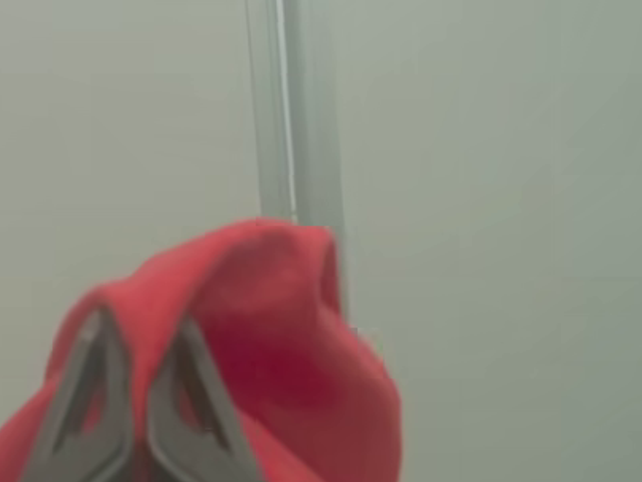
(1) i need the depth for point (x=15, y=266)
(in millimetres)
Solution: about 536 millimetres
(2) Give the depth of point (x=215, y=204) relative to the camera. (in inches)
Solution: about 24.3 inches
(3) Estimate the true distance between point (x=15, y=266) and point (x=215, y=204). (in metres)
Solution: about 0.165 metres
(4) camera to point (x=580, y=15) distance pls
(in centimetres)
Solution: about 81.0 centimetres
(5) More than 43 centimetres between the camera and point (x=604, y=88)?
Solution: yes
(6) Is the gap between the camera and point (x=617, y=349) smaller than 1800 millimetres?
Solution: yes
